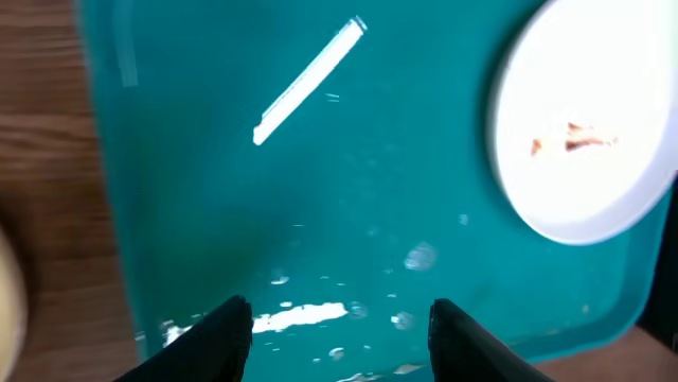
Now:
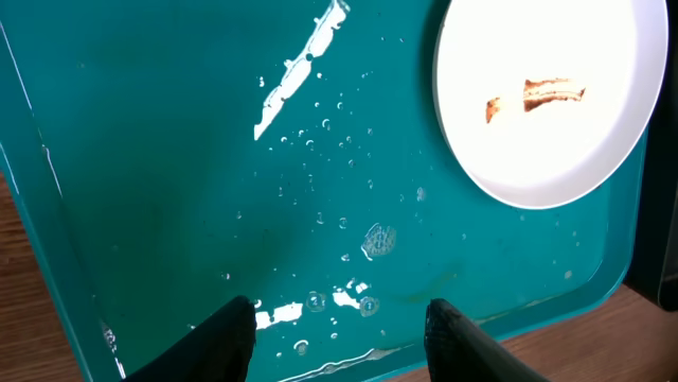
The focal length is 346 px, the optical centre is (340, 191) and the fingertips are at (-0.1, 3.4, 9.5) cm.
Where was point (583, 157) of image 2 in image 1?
[610, 200]
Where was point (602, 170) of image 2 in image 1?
[627, 214]
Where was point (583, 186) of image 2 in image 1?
[609, 226]
